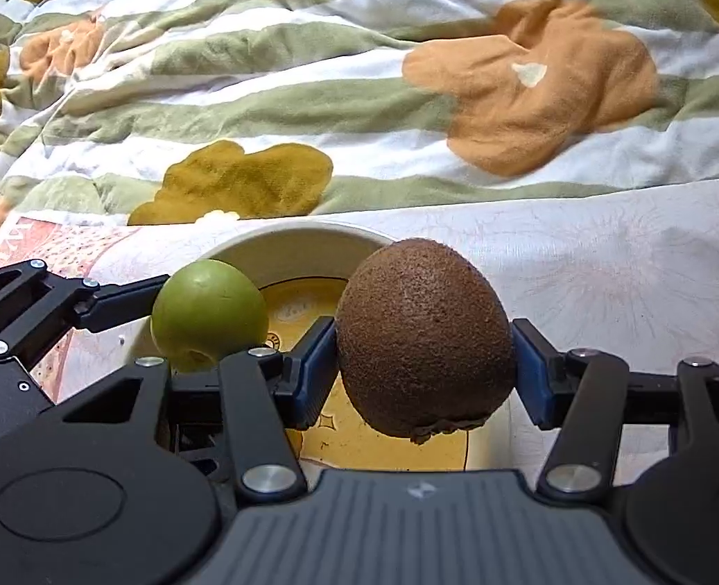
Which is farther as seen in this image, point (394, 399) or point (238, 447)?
point (394, 399)

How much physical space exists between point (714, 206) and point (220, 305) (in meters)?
0.252

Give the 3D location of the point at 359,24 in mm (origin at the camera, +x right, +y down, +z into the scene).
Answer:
(-6, -355, 626)

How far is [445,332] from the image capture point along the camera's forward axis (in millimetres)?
116

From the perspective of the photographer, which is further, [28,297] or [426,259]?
[28,297]

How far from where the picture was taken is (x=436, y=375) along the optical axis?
11.5 cm

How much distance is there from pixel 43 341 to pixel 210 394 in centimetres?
12.4

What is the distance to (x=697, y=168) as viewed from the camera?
40.2 cm

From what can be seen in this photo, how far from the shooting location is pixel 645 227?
232 millimetres

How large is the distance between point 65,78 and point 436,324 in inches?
40.12

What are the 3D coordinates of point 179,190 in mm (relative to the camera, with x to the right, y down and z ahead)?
(-232, -123, 627)

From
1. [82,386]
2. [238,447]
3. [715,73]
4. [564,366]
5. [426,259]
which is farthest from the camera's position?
[715,73]

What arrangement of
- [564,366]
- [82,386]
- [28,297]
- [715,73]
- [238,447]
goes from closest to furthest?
[238,447]
[564,366]
[28,297]
[82,386]
[715,73]

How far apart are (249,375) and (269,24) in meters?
0.706

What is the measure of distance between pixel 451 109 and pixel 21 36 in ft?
3.501

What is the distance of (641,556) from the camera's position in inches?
1.75

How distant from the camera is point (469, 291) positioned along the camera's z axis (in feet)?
0.404

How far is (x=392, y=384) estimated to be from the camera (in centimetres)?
11.8

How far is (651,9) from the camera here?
0.455 m

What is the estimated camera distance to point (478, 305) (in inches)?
4.79

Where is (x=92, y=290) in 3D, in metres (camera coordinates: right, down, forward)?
(-0.116, 0.003, 0.203)

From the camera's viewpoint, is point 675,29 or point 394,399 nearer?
point 394,399

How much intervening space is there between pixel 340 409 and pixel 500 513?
191mm
